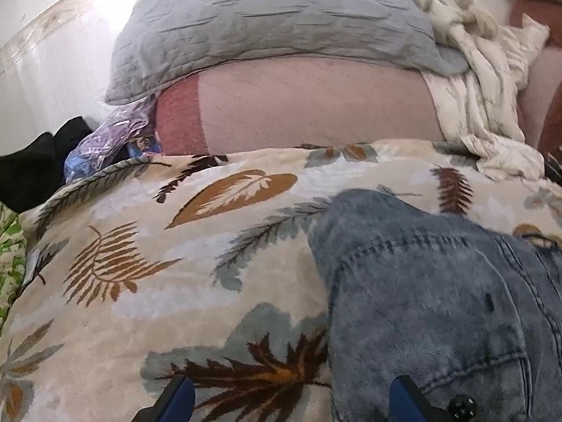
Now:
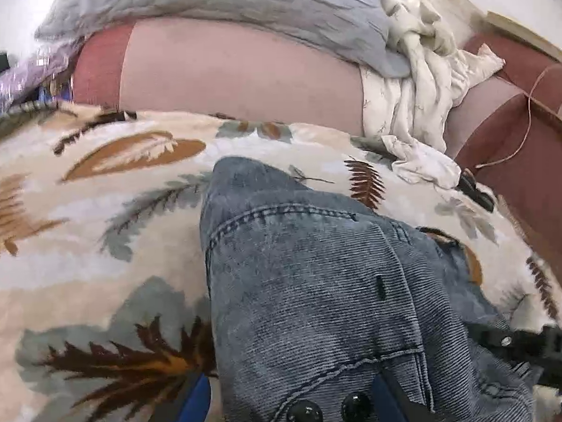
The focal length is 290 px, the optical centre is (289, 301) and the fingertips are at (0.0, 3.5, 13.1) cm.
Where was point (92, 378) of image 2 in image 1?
[209, 388]
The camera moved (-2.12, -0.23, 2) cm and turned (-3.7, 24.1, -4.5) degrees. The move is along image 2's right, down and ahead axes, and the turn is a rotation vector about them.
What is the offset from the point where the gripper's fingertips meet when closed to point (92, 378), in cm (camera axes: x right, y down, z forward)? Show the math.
In image 1: (209, 388)
Lens distortion: too large to triangulate
Depth by eye ~ 12.7 cm
Right of the camera ~ -10.7 cm
Down from the camera ~ 4.2 cm
Offset = (right, down, depth) - fingertips = (-10.7, 4.2, 12.7) - (0.0, 3.5, 13.1) = (-10.7, 0.7, -0.4) cm
Between the fingers? no
